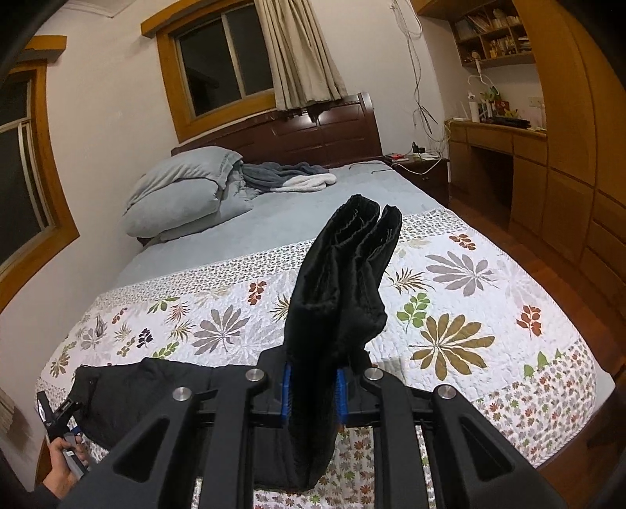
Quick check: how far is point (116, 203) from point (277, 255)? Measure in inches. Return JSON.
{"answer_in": 75.1}
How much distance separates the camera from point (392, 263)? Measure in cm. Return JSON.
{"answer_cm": 59.8}
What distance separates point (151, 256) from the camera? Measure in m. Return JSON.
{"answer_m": 1.169}
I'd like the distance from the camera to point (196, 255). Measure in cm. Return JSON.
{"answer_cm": 101.1}
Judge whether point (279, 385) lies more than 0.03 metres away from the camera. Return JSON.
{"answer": true}
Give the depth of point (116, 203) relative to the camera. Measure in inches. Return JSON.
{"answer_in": 62.3}
